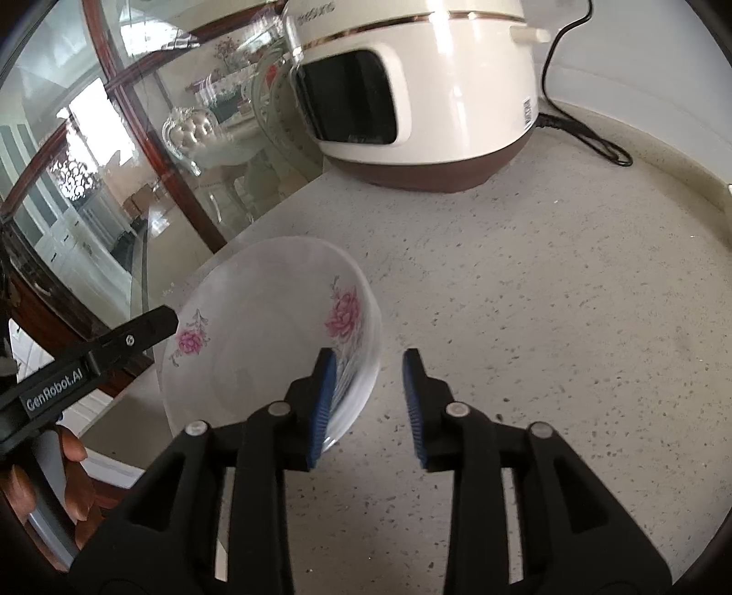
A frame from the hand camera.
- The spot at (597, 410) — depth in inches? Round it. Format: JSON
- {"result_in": 4}
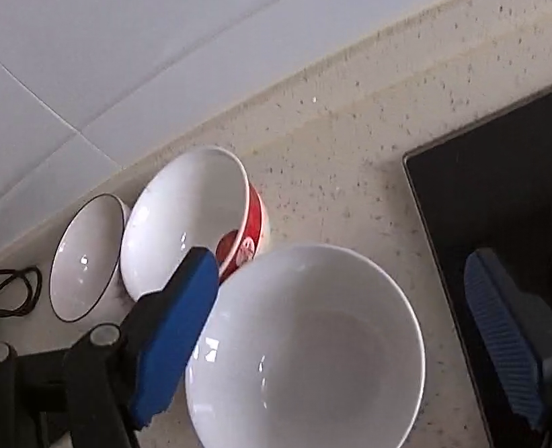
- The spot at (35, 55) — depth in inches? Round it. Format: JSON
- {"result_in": 9}
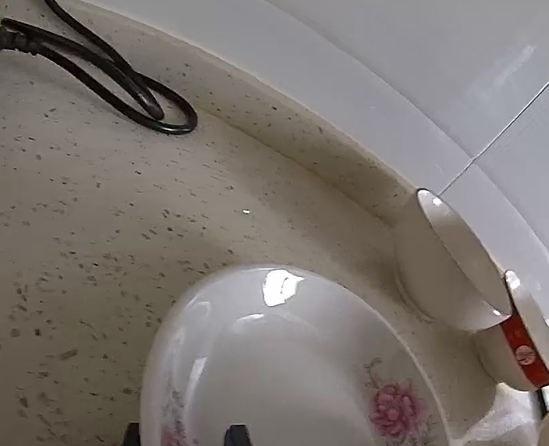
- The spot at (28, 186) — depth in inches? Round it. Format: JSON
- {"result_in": 6}
